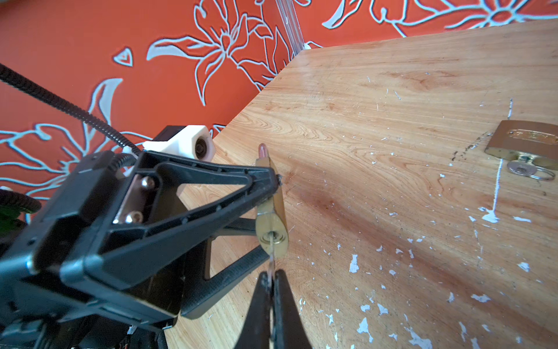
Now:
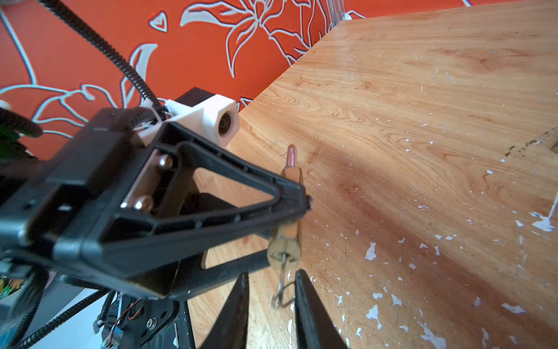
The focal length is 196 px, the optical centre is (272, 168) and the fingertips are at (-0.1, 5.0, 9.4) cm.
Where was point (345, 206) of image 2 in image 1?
[325, 222]
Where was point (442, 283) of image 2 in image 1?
[420, 285]
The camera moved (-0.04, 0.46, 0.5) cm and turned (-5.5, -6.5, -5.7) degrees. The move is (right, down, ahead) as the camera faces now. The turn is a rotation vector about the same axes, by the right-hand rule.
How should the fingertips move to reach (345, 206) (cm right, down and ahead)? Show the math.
In image 1: (325, 222)
Lens distortion: small
Corrected for the turn = (325, 222) rotated by (5.5, 6.5, 5.7) degrees = (343, 210)
Parallax in y = 210 - 206 = 4 px, too small to triangulate
Depth by eye ≈ 26.0 cm
Right of the camera ≈ 9.7 cm
Down from the camera ≈ 4.8 cm
Offset = (right, down, depth) - fingertips = (9.7, 4.8, 26.0) - (-0.1, 5.0, 9.4) = (9.8, -0.2, 16.6) cm
Between the fingers? no
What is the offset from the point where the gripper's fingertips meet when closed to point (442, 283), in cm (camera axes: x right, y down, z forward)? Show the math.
In image 1: (420, 285)
Lens distortion: small
Corrected for the turn = (420, 285) rotated by (5.5, 6.5, 5.7) degrees = (436, 286)
Parallax in x = 436 - 442 = -6 px, too small to triangulate
Depth by eye ≈ 17.6 cm
Right of the camera ≈ 15.4 cm
Down from the camera ≈ 9.8 cm
Offset = (right, down, depth) - fingertips = (15.4, 9.8, 17.6) - (-0.1, 5.0, 9.4) = (15.5, 4.8, 8.2) cm
Between the fingers? no
